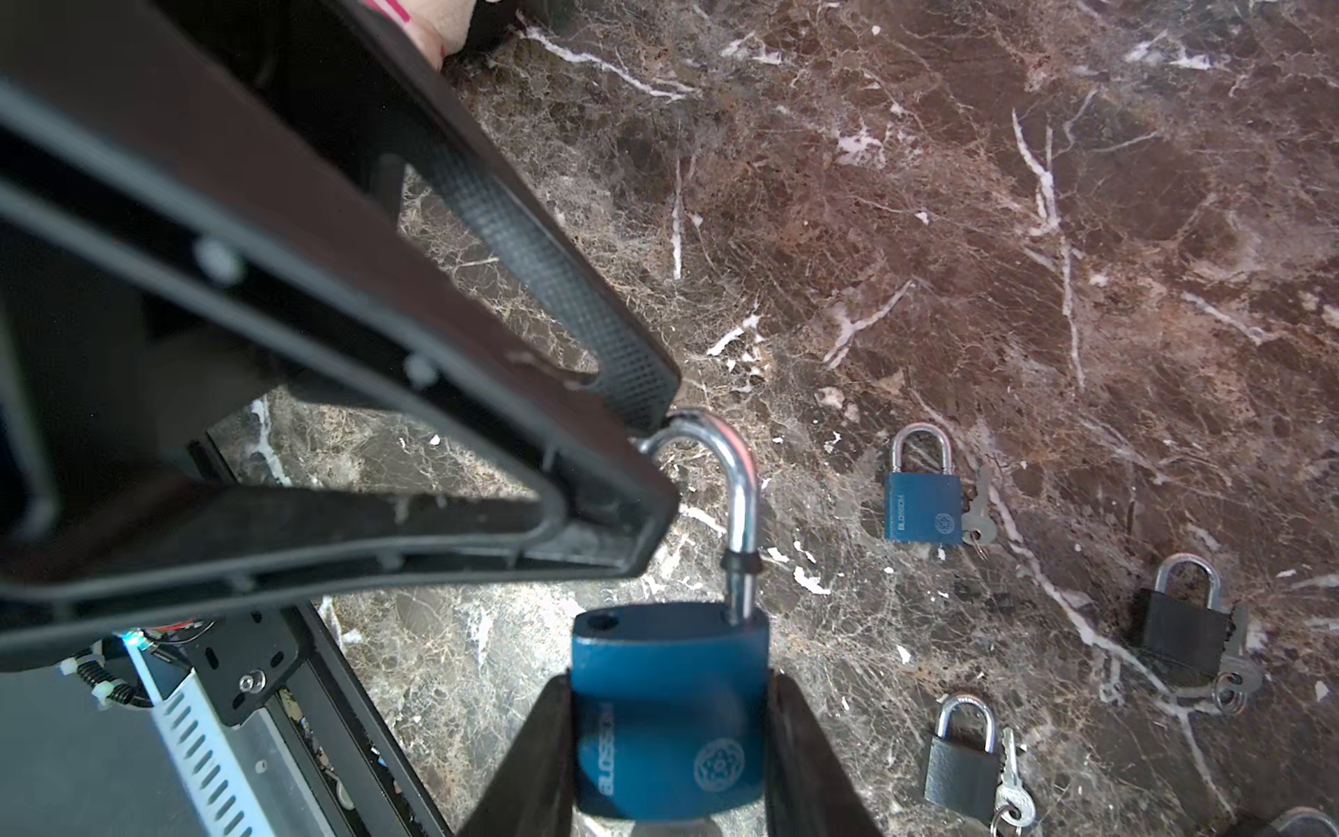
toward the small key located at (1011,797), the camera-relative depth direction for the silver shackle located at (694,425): farther
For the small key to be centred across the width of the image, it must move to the left.
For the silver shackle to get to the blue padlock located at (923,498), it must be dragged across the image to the right.
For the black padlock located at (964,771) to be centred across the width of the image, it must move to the left.
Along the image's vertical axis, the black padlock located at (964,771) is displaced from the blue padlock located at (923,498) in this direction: down.
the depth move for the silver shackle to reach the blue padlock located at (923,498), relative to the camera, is farther
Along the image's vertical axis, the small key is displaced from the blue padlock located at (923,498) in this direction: down.
